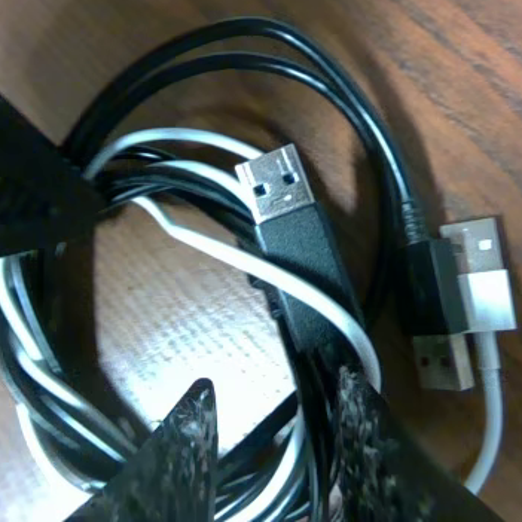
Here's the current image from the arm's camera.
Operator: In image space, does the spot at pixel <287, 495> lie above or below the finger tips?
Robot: below
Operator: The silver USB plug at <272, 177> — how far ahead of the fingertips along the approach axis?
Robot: 4.0cm
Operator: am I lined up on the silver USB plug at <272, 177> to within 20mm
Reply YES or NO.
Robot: NO
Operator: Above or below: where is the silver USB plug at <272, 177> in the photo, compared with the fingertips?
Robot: above
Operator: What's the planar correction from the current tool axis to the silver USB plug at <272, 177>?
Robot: 0.1cm right, then 4.0cm up
